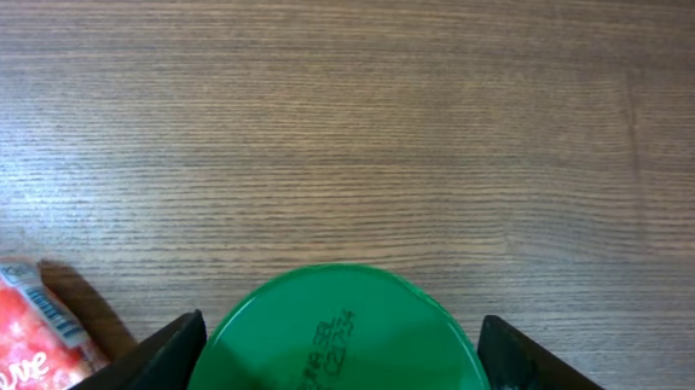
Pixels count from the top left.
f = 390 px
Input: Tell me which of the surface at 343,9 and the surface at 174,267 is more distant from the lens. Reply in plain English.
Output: The surface at 343,9.
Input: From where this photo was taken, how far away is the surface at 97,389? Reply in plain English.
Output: Its depth is about 2.3 inches.
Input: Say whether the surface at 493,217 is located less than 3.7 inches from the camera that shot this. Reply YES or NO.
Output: NO
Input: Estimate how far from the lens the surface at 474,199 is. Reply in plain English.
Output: That's 7.8 inches.
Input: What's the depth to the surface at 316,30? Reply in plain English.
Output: 8.1 inches.
